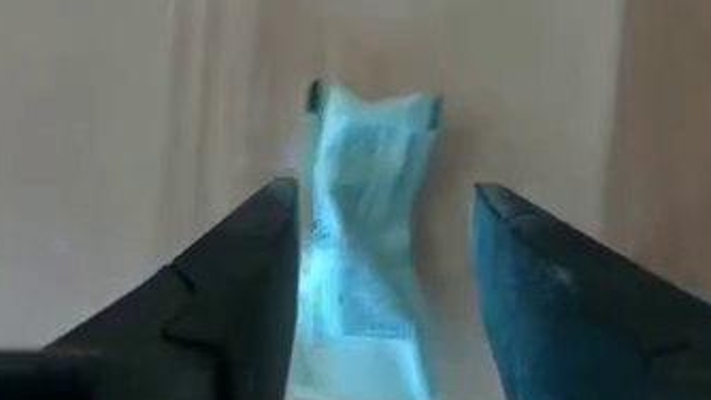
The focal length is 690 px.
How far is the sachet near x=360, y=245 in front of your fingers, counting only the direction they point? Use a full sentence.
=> Moving straight along its axis, the tool tip reaches the level of the sachet near x=360, y=245 after 1.5 cm.
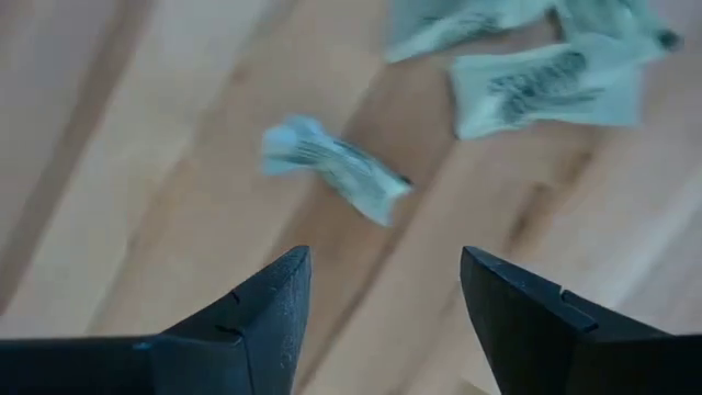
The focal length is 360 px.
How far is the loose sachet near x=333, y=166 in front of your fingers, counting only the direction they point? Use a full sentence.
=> Moving straight along its axis, the tool tip reaches the level of the loose sachet near x=333, y=166 after 3.4 cm.
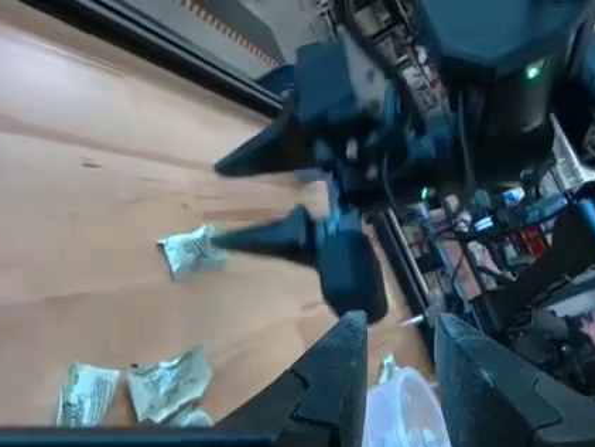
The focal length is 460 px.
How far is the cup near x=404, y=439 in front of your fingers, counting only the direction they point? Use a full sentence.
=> Moving straight along its axis, the tool tip reaches the level of the cup near x=404, y=439 after 13.4 cm.
